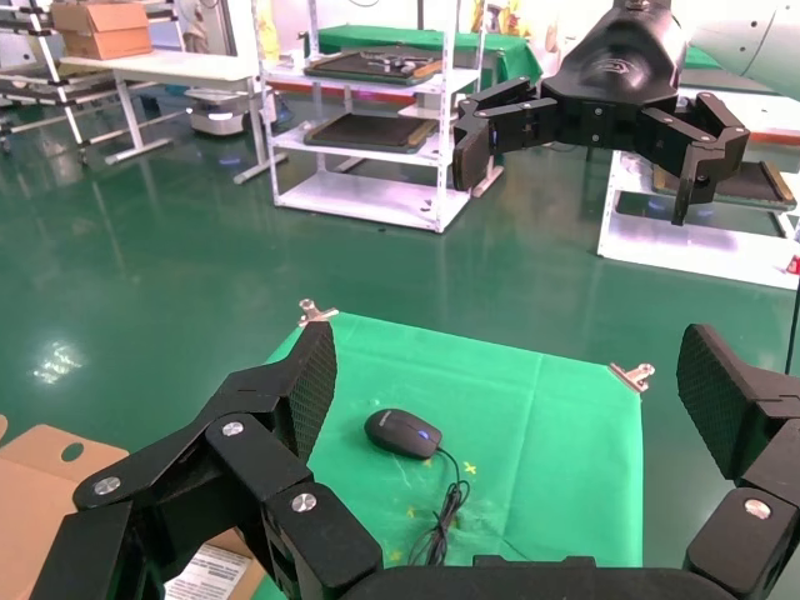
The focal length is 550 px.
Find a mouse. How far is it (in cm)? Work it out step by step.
Position in the image: (400, 434)
Edges: (369, 417), (435, 450)
Size in the image = √((435 - 369)² + (450 - 417)²) = 74 px
Actual size ≈ 9.8 cm
Depth = focal length · actual size / size in the image = 550 · 9.8 / 74 = 72.8 cm
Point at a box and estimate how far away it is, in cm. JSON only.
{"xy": [10, 484], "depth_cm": 59.6}
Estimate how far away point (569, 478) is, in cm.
70.2
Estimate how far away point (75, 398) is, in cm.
170.8
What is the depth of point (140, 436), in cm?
159.7
